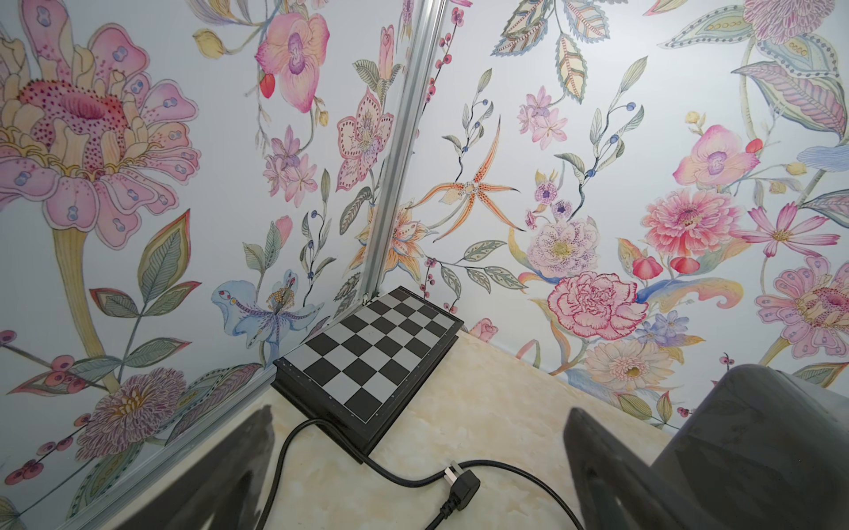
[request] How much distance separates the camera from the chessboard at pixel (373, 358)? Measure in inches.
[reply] 17.1 inches
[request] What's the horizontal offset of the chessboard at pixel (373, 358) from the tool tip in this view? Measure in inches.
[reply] Left 2.7 inches
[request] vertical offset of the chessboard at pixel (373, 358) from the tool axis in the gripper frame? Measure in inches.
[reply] Down 9.1 inches
